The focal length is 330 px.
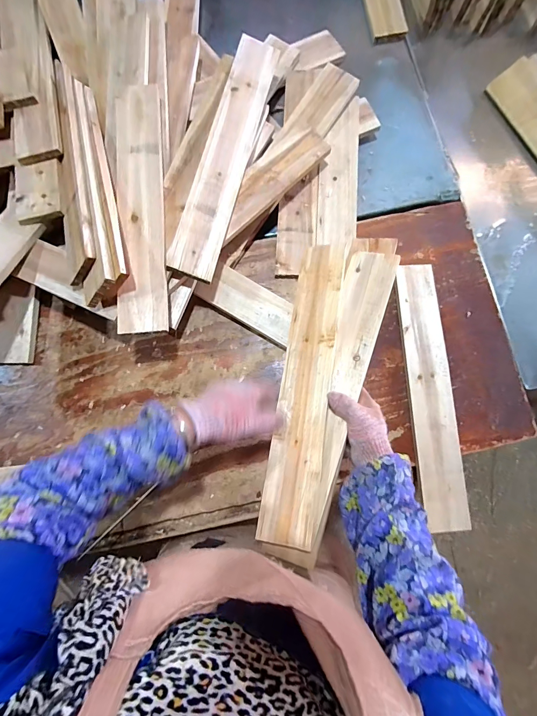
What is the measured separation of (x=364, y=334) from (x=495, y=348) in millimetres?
318

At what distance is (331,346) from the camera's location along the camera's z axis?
52.1cm

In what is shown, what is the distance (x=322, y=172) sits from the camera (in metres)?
0.665

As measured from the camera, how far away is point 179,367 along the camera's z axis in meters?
0.637

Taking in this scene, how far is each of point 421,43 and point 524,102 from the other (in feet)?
0.894

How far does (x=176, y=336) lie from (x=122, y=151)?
340mm

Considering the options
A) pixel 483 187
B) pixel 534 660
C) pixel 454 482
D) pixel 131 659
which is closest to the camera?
pixel 131 659

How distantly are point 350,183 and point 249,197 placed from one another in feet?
0.705

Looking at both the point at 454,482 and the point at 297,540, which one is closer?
the point at 297,540

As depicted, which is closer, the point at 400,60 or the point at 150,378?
the point at 150,378

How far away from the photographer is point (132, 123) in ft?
1.946

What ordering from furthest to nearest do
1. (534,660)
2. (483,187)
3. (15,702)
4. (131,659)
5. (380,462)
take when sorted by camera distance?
1. (534,660)
2. (483,187)
3. (380,462)
4. (131,659)
5. (15,702)

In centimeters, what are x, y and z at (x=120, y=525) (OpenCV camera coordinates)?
(-26.8, 30.3, 59.4)

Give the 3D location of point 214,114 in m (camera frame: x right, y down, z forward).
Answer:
(-0.101, -0.455, 0.615)

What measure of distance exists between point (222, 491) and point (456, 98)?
0.981m

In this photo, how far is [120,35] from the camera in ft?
2.136

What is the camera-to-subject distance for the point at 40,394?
2.091 ft

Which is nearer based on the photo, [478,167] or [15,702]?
[15,702]

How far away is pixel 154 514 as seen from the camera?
60.0 centimetres

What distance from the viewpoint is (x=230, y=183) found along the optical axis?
1.938ft

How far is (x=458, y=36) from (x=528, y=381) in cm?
82.9

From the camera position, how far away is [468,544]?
1.201 m

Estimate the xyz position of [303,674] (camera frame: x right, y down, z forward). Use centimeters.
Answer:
(2.4, 21.8, 22.6)
